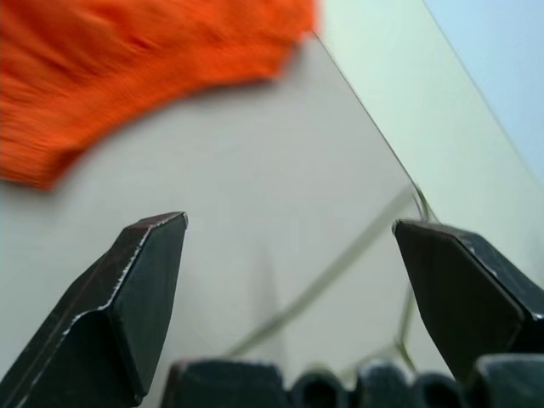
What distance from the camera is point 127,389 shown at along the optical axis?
66mm

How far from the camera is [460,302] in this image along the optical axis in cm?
7.0

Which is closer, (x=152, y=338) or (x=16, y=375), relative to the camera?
(x=16, y=375)

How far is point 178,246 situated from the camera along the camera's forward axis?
0.309ft

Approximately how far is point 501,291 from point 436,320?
0.90 inches

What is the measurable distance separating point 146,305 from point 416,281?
69 millimetres

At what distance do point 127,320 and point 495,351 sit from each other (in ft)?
0.23

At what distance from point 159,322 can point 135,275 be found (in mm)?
18

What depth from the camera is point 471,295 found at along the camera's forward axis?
6.7 centimetres

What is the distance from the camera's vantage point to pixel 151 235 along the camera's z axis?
7.4 cm

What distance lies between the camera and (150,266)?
7.1 centimetres

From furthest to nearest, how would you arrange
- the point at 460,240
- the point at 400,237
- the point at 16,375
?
the point at 400,237 → the point at 460,240 → the point at 16,375

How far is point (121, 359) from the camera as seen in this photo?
6.2 cm

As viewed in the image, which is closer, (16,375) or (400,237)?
(16,375)

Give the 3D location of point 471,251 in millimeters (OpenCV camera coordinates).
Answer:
(42, 10, 68)

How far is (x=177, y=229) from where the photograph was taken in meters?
0.09

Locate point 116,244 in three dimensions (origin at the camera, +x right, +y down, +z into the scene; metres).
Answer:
(-0.032, 0.009, 0.070)

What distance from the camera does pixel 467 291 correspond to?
6.8 cm

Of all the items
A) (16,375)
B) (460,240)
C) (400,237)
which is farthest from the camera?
(400,237)

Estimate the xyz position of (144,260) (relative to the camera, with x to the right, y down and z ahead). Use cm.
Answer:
(-2.5, 1.2, 6.8)
